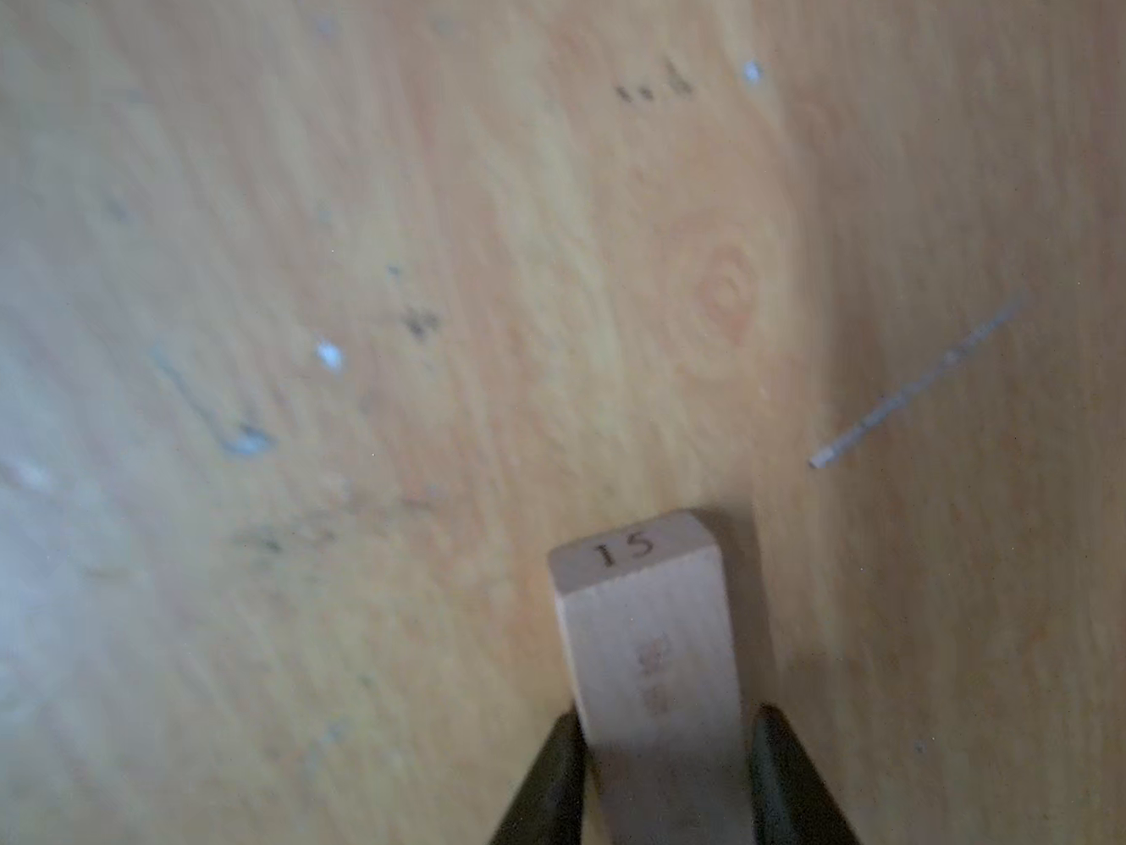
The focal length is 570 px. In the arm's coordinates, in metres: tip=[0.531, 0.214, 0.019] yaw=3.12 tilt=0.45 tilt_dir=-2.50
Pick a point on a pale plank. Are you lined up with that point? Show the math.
Pale plank: pixel (643, 615)
Going straight down, the gripper lands at: (651, 741)
Gap right in the picture ≈ -0.005 m
Gap up in the picture ≈ 0.026 m
Picture right, in the arm's axes = (cos(yaw), sin(yaw)) = (cos(3.12), sin(3.12)) = (-1.000, 0.022)
Picture up, in the arm's axes = (-sin(yaw), cos(yaw)) = (-0.022, -1.000)
Move = gap right · picture right + gap up · picture up = -0.005 · (-1.000, 0.022) + 0.026 · (-0.022, -1.000) = (0.004, -0.026) m
New position = tip + move = (0.531, 0.214) + (0.004, -0.026) = (0.535, 0.188) m
Distance to move = √(0.004² + (-0.026)²) = 0.026 m
Lined up (within 0.02 m)? 0.026 ≥ 0.02, so no
